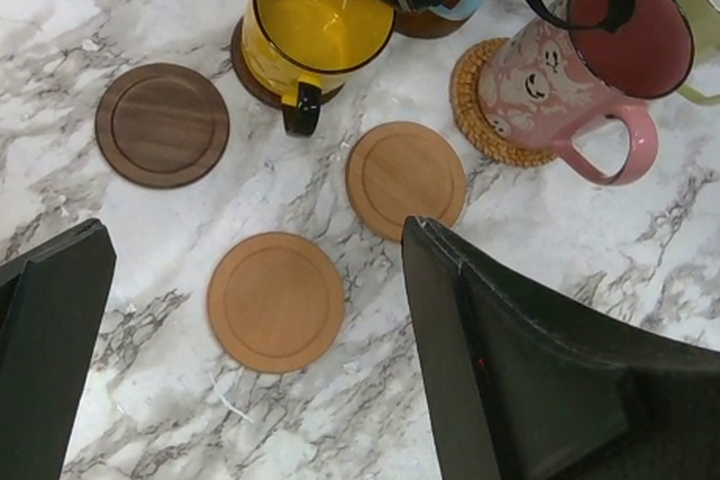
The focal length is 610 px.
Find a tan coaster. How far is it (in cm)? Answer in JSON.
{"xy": [277, 299], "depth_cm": 39.9}
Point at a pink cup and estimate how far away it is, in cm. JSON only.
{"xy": [561, 77], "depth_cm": 37.1}
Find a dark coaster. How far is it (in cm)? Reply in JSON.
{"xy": [163, 124], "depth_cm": 41.7}
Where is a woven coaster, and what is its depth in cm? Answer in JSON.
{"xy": [466, 102], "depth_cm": 46.8}
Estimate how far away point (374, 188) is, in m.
0.433
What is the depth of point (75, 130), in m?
0.411
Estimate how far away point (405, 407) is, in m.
0.401
